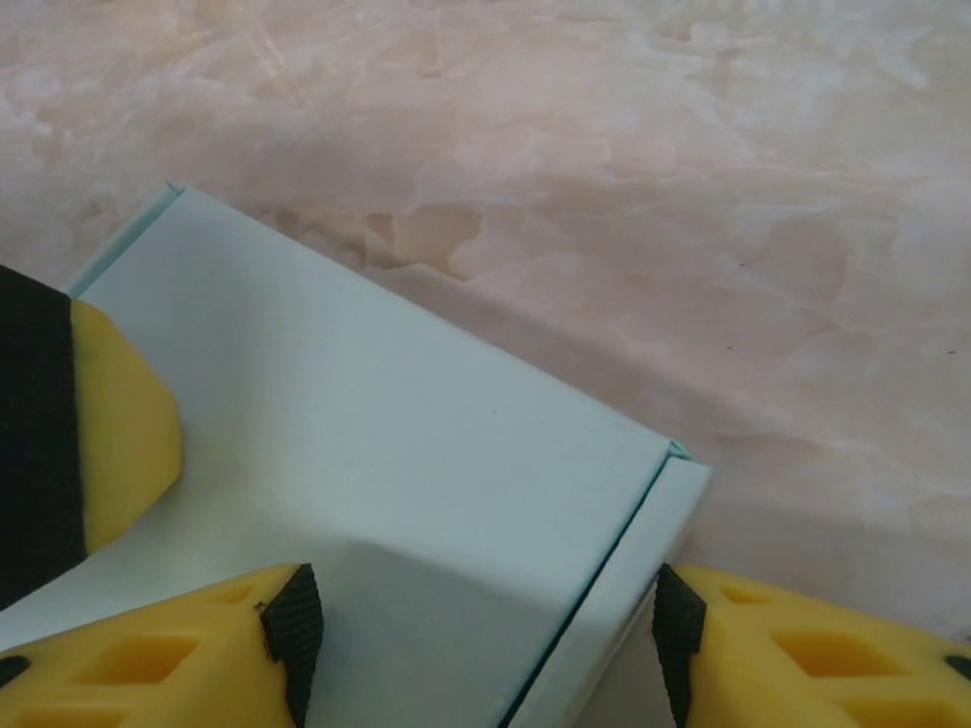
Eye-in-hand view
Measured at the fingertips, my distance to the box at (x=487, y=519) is 0.014 metres.
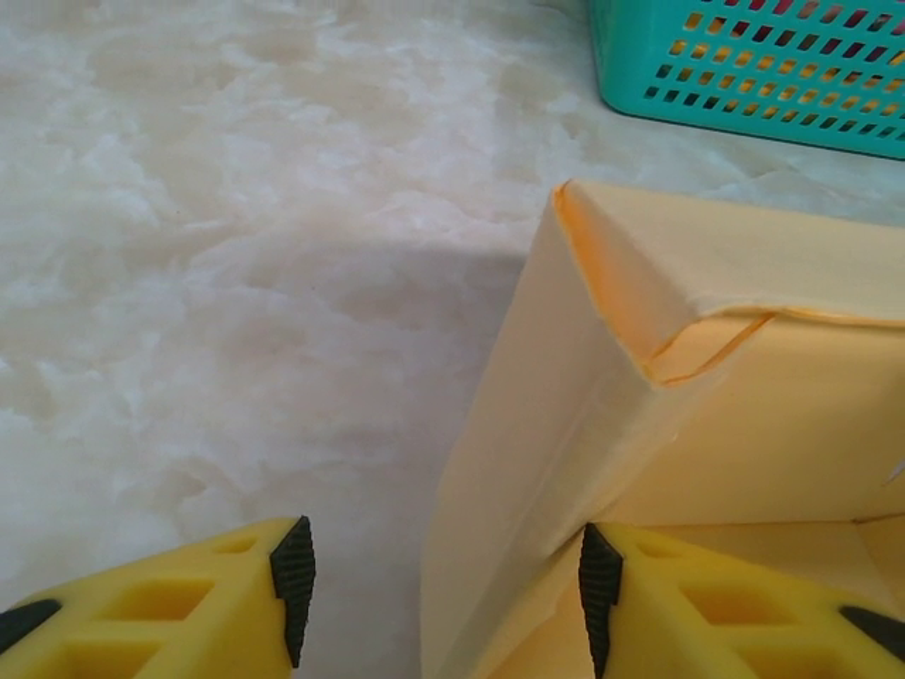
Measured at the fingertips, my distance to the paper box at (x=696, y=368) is 0.051 metres.
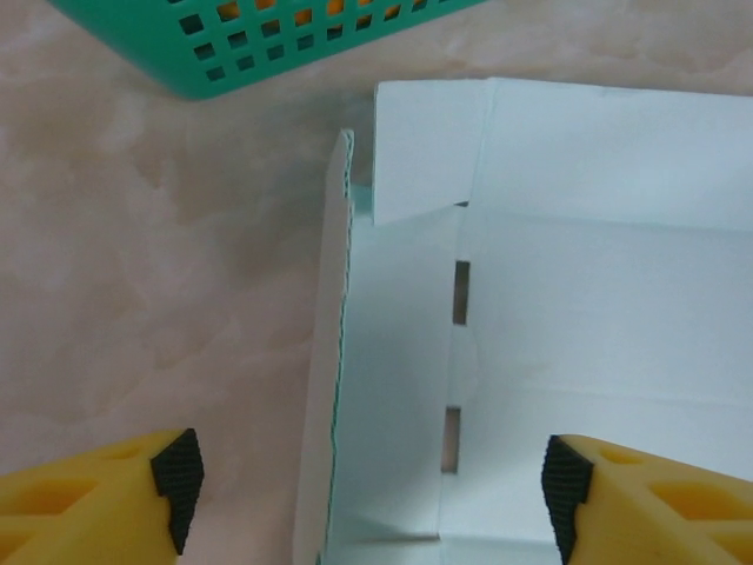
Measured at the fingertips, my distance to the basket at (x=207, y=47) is 0.129 metres.
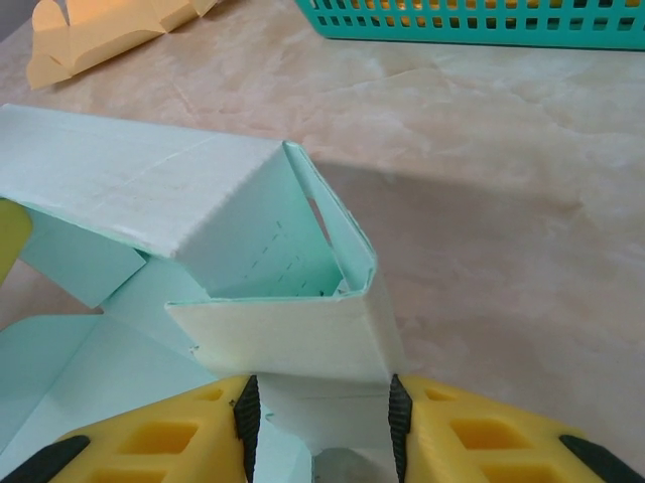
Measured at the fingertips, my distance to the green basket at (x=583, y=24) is 0.227 metres.
